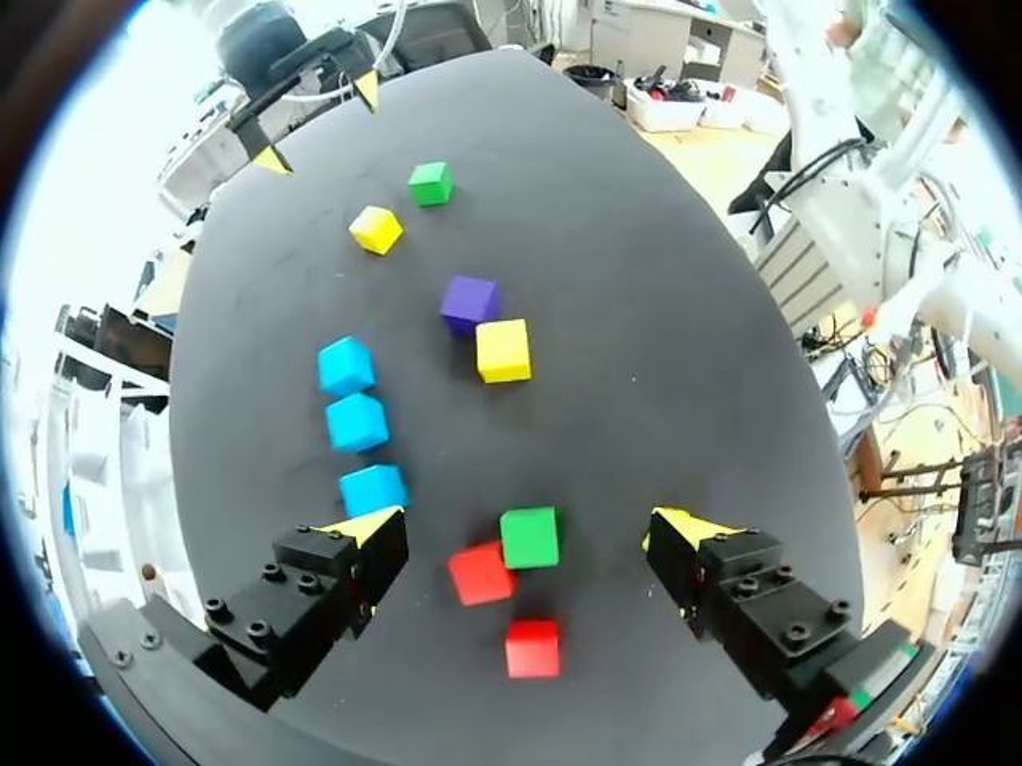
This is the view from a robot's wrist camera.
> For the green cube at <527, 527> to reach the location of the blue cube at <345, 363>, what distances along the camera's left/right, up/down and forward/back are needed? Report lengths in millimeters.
Left by 126 mm; up by 95 mm; forward by 32 mm
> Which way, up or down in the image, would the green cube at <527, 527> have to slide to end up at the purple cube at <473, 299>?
Up
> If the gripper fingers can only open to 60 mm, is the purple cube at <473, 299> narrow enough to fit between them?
Yes
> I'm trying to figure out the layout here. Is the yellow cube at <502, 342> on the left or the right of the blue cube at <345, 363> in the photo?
Right
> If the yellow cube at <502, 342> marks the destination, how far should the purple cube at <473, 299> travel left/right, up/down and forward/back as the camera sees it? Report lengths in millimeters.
Right by 20 mm; down by 30 mm; back by 8 mm
